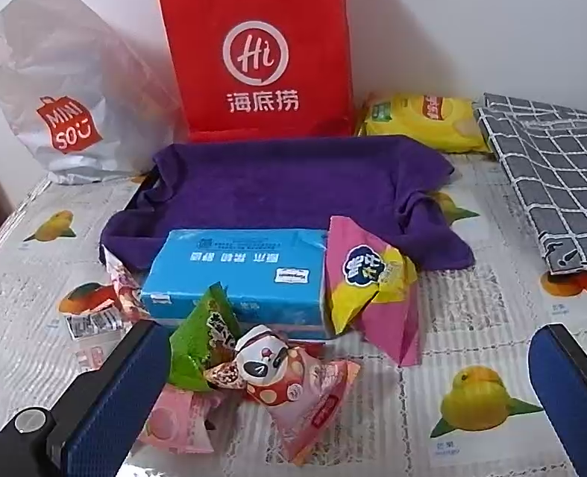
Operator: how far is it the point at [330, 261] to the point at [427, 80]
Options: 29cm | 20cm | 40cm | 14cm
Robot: 40cm
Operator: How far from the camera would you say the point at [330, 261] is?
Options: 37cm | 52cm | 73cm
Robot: 37cm
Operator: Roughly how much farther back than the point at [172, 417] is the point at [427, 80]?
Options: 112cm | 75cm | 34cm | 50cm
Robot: 34cm
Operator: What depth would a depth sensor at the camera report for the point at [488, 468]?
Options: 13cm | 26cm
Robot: 26cm
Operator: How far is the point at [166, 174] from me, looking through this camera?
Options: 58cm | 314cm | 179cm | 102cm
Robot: 58cm
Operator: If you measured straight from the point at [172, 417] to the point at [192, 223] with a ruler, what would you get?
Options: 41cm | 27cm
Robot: 27cm
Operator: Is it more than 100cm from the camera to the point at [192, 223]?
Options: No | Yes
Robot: No
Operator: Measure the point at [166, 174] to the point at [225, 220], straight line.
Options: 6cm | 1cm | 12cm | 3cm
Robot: 12cm
